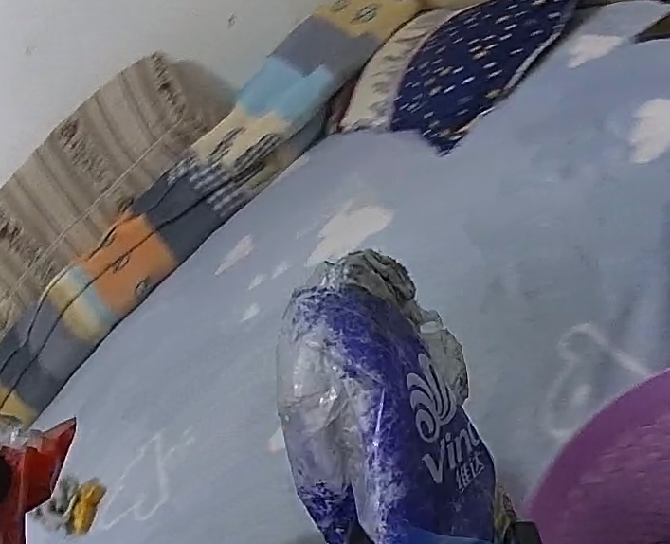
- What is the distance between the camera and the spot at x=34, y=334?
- about 1131 mm
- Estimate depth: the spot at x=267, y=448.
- about 454 mm
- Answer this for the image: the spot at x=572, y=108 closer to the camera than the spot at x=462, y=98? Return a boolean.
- true
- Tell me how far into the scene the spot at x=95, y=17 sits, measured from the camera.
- about 1310 mm
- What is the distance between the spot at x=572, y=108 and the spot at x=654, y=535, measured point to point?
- about 437 mm
